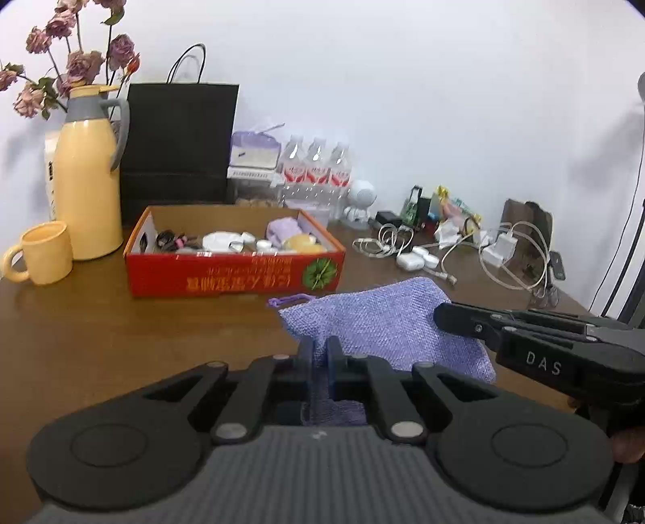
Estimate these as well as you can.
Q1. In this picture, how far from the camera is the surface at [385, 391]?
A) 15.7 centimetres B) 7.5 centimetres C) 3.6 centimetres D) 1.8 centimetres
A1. B

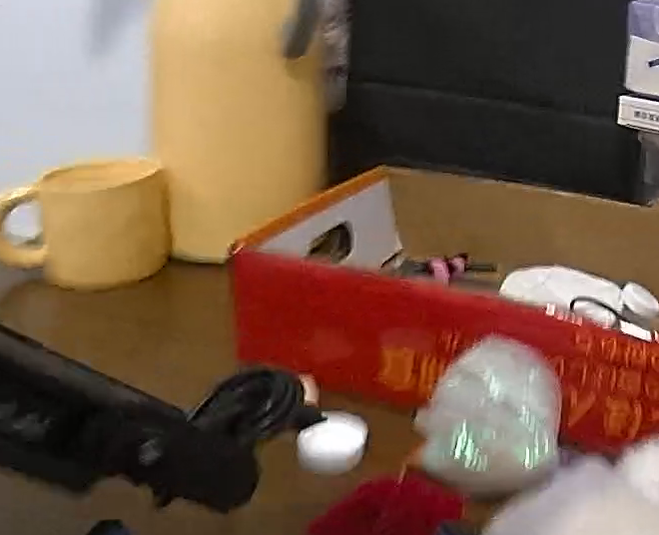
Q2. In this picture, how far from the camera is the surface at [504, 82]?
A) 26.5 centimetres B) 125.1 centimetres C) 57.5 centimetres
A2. C

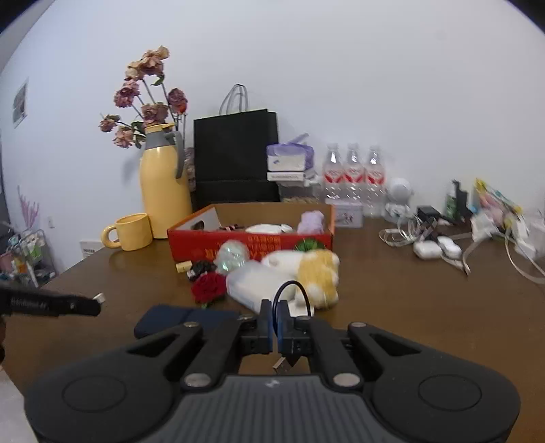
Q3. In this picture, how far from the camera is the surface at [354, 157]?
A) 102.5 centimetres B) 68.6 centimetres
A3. B

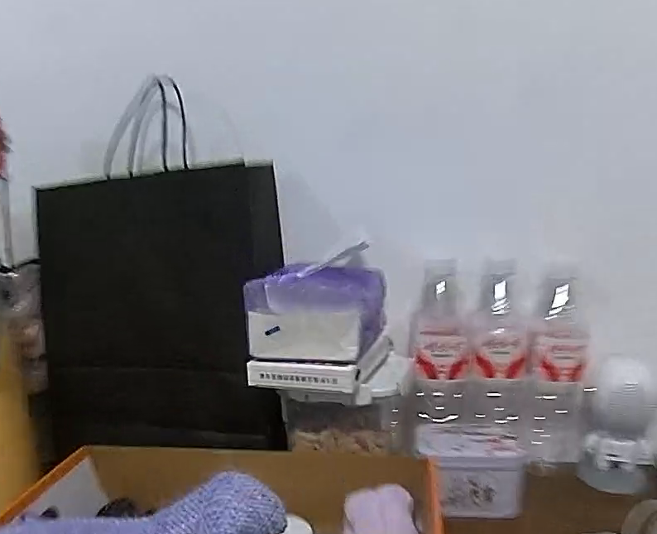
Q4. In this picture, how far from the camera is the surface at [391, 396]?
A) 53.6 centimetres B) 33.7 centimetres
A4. A

